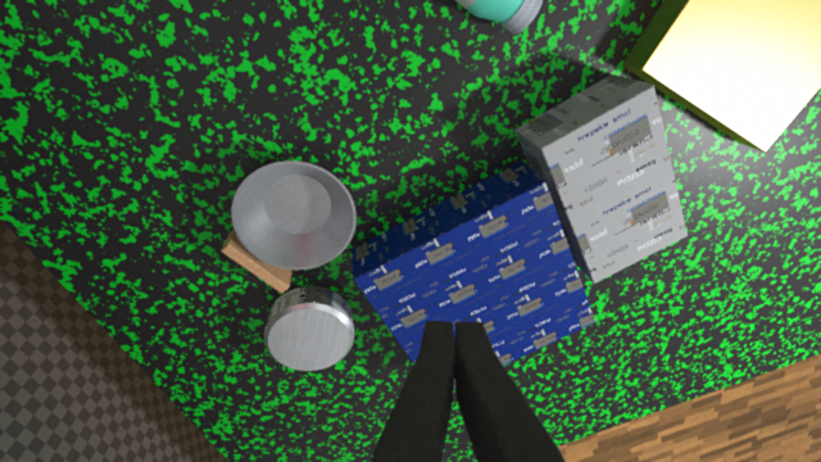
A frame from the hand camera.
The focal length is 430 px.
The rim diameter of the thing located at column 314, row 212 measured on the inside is 0.10 metres.
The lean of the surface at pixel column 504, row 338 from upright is 90°.
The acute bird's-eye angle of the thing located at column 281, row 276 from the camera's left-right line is 48°.
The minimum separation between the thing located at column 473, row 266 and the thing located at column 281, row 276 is 0.06 metres.
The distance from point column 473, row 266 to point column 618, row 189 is 0.14 metres.
